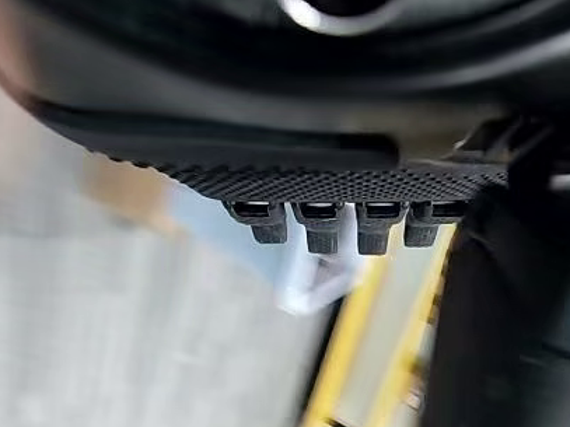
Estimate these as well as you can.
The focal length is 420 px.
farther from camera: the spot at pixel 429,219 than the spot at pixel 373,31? yes
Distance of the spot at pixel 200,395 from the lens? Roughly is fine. 136 cm
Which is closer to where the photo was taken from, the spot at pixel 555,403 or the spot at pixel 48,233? the spot at pixel 555,403
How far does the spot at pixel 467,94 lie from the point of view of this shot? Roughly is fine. 5 cm
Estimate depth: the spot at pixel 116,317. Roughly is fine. 95 cm
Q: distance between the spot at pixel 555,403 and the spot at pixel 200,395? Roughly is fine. 146 cm
